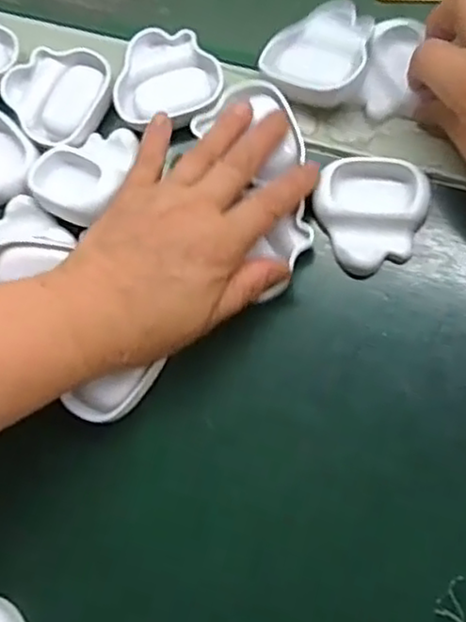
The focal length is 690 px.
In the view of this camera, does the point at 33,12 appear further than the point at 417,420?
Yes

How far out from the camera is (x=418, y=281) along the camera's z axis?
362 millimetres

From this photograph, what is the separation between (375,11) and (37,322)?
0.885 ft

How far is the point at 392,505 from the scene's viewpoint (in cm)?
34.5

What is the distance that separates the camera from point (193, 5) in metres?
0.42

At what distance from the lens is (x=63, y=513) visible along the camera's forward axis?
1.193 feet

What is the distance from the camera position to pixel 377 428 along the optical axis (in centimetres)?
35.3

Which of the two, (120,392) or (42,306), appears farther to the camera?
(120,392)

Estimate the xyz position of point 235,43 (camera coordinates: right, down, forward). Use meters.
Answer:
(0.002, -0.160, 0.400)

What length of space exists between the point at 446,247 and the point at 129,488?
210 mm

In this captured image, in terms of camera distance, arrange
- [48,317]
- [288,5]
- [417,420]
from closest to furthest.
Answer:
[48,317] < [417,420] < [288,5]

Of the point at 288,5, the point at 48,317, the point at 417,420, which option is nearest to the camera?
the point at 48,317

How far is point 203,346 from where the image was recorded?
0.37 meters

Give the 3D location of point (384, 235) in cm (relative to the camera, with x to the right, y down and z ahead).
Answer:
(8.1, -4.0, 36.3)

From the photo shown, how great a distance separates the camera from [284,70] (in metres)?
0.39

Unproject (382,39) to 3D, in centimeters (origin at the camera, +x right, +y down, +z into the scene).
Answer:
(8.7, -15.7, 38.5)

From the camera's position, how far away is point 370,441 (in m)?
0.35

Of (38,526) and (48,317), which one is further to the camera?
(38,526)

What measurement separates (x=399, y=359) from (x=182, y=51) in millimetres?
218

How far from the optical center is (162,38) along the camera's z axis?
1.320 feet

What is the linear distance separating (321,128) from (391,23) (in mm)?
76

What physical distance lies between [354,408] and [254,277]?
8.6 cm

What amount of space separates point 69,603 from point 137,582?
3.6 cm
